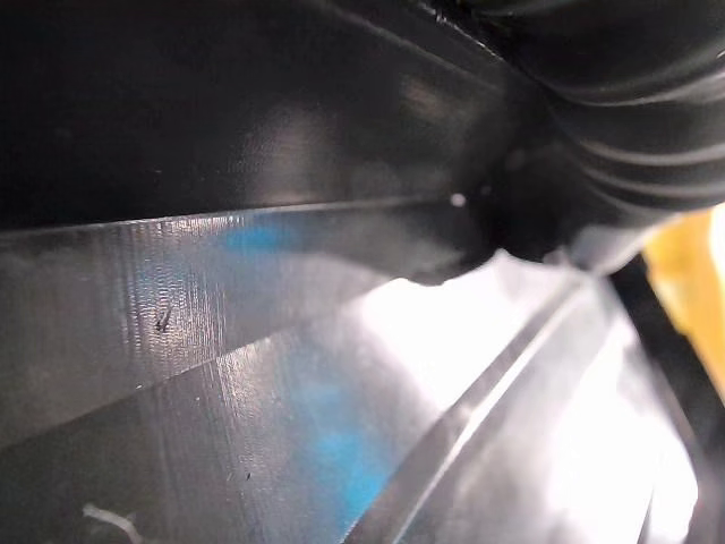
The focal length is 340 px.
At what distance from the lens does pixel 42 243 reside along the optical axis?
0.042 meters

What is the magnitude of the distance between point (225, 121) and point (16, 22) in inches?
0.81

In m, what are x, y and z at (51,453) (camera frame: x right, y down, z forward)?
(-0.037, 0.019, 0.039)

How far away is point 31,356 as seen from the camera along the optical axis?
0.130 feet

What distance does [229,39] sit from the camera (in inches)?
1.37

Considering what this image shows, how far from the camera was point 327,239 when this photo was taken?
0.070 metres

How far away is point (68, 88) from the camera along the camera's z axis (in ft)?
0.105

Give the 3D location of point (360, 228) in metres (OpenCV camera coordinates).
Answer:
(-0.003, -0.012, 0.077)

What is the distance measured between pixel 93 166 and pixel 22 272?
0.051 feet

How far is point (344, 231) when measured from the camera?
7.3cm

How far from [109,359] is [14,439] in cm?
1.2

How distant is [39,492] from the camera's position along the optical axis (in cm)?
3.8

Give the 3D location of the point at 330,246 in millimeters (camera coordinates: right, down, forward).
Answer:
(-9, -8, 70)

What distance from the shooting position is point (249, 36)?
3.5cm

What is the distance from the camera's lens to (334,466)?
63 mm
